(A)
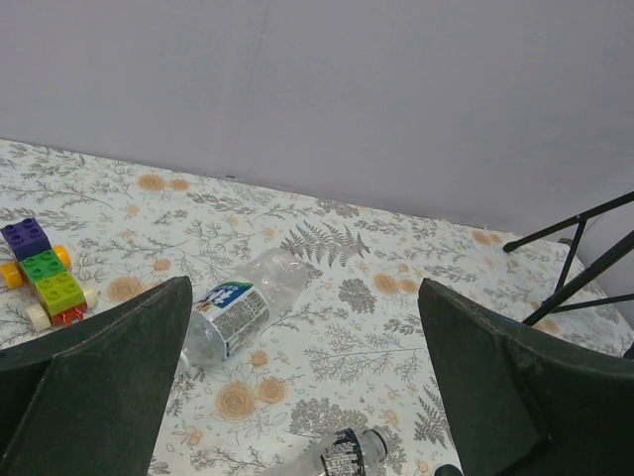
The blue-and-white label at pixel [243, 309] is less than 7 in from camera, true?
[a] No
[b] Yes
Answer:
[a] No
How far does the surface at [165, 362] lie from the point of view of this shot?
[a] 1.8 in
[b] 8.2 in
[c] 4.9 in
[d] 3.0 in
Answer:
[c] 4.9 in
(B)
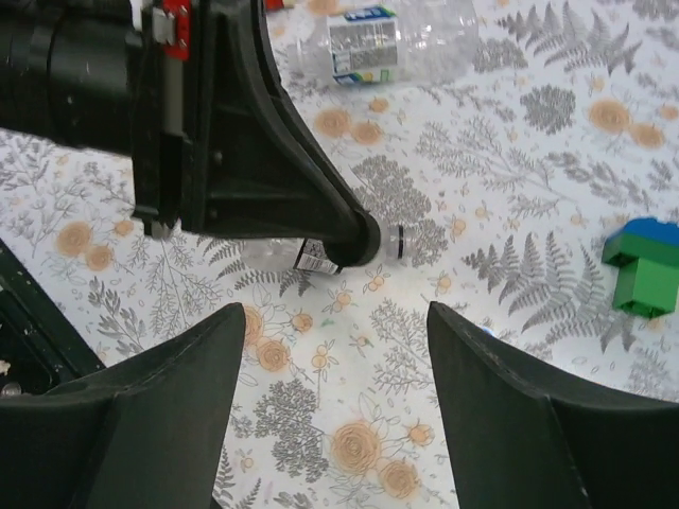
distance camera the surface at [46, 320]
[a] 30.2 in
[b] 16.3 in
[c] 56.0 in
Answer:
[b] 16.3 in
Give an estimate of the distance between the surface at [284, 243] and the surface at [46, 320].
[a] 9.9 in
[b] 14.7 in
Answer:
[a] 9.9 in
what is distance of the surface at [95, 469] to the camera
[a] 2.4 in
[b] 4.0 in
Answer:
[a] 2.4 in
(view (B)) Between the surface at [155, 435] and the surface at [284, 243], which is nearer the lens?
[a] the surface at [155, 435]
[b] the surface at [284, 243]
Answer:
[a] the surface at [155, 435]
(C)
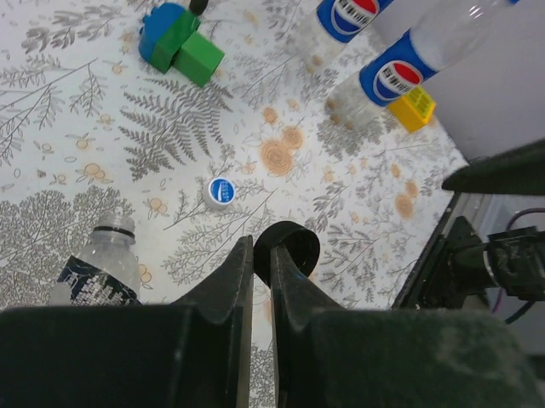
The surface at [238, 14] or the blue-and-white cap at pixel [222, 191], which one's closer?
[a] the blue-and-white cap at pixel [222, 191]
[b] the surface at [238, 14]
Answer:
[a] the blue-and-white cap at pixel [222, 191]
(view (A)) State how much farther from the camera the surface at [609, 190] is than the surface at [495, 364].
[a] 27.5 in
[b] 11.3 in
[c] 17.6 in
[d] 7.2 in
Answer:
[a] 27.5 in
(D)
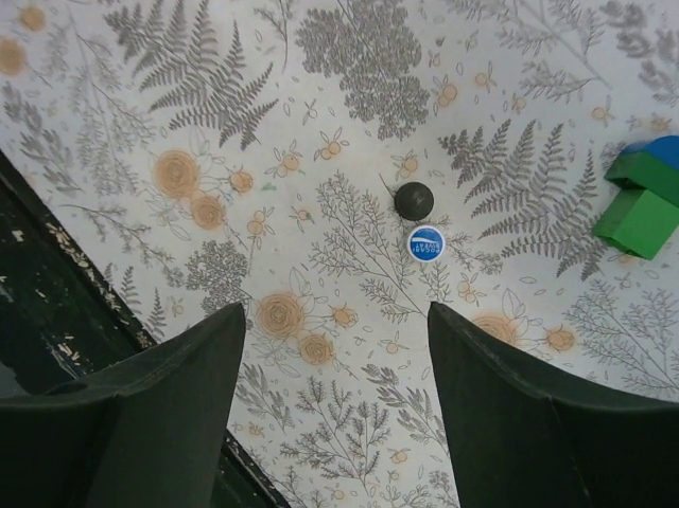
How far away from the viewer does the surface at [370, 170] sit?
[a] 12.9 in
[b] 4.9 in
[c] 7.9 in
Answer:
[a] 12.9 in
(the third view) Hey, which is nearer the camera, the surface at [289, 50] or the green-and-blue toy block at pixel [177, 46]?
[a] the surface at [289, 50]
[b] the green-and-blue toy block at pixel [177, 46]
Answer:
[b] the green-and-blue toy block at pixel [177, 46]
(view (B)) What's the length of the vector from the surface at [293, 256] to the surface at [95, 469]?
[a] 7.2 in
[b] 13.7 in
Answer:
[b] 13.7 in
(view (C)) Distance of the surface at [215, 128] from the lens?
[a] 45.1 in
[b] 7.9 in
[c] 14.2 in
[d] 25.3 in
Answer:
[c] 14.2 in
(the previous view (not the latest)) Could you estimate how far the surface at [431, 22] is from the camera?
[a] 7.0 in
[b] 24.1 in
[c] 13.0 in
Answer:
[c] 13.0 in
